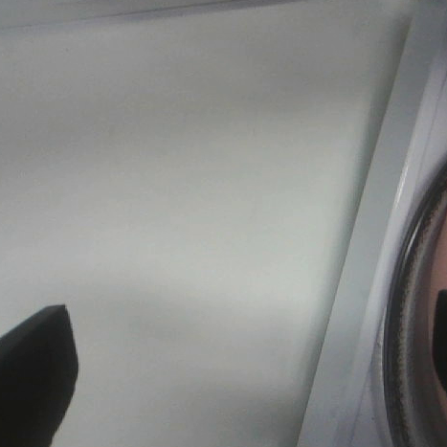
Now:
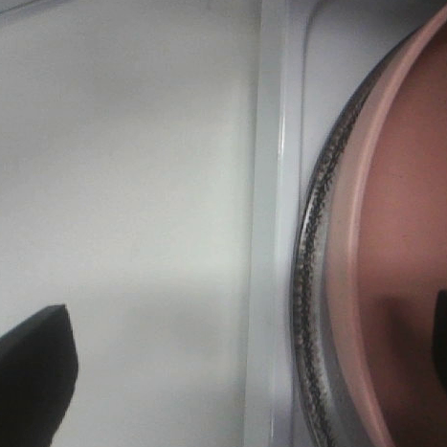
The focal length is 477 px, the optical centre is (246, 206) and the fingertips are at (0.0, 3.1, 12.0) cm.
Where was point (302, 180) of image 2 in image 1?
[418, 188]
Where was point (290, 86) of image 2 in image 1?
[427, 104]
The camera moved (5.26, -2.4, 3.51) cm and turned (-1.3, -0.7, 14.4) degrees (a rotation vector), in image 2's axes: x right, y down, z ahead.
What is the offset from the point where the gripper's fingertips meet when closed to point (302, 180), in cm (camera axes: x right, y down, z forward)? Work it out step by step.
In image 1: (418, 188)
Lens distortion: small
Without the rotation = (418, 188) rotated by (1.3, 0.7, -14.4) degrees = (414, 134)
Parallax in x = 414 - 302 = 112 px
Pixels from centre = 414 - 246 = 168 px
Depth = (focal length * move right - pixels from centre * move ahead) / parallax = (477 * 5.26 - 168 * 3.51) / 112 = (2509.02 - 589.68) / 112 = 1919.34 / 112 = 17.1 cm
Right of the camera = (x - centre x) * depth / focal length = (302 - 246) * 17.1 / 477 = 2.0 cm
Down from the camera = (y - centre y) * depth / focal length = (180 - 206) * 17.1 / 477 = -0.9 cm
From the fingertips = (right, down, depth) - fingertips = (2.0, -0.9, 17.1) - (0.0, 3.1, 12.0) = (2.0, -4.0, 5.1) cm
Between the fingers? no
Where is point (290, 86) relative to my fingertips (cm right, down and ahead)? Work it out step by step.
In image 1: (427, 104)
Lens distortion: small
Without the rotation = (427, 104) rotated by (1.3, 0.7, -14.4) degrees = (402, 49)
Parallax in x = 402 - 290 = 112 px
Pixels from centre = 402 - 246 = 156 px
Depth = (focal length * move right - pixels from centre * move ahead) / parallax = (477 * 5.26 - 156 * 3.51) / 112 = (2509.02 - 547.56) / 112 = 1961.46 / 112 = 17.5 cm
Right of the camera = (x - centre x) * depth / focal length = (290 - 246) * 17.5 / 477 = 1.6 cm
Down from the camera = (y - centre y) * depth / focal length = (86 - 206) * 17.5 / 477 = -4.4 cm
From the fingertips = (right, down, depth) - fingertips = (1.6, -4.4, 17.5) - (0.0, 3.1, 12.0) = (1.6, -7.5, 5.5) cm
Between the fingers? no
